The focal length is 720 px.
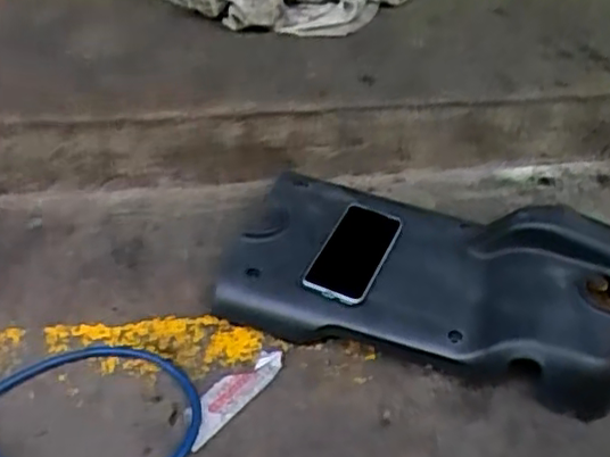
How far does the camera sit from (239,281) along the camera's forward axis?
862mm

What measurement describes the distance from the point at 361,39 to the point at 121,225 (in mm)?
429

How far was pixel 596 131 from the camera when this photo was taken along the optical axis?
1029 millimetres

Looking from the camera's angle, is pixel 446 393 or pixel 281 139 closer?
pixel 446 393

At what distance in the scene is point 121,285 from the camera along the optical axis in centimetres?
90.7

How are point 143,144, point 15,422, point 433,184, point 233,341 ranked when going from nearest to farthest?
point 15,422 < point 233,341 < point 143,144 < point 433,184

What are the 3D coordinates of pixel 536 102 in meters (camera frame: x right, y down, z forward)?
(0.306, -0.166, 0.943)

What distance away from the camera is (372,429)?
0.772 metres

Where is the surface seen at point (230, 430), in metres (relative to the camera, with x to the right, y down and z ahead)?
(-0.078, 0.213, 0.764)

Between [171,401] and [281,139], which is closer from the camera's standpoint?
[171,401]

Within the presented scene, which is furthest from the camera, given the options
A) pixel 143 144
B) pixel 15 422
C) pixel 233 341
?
pixel 143 144

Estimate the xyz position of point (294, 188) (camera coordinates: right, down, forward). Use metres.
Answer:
(-0.014, -0.053, 0.953)

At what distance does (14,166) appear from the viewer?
936mm

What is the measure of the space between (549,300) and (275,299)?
31.1 cm

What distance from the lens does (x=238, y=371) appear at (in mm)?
821

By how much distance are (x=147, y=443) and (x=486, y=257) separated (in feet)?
1.438

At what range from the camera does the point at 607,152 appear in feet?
3.549

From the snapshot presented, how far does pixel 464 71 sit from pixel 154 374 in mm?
580

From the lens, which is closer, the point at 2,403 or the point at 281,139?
the point at 2,403

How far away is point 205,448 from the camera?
74.8 cm

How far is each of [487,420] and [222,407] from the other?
29.1 centimetres

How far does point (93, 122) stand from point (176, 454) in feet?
1.379

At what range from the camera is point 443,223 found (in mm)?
919
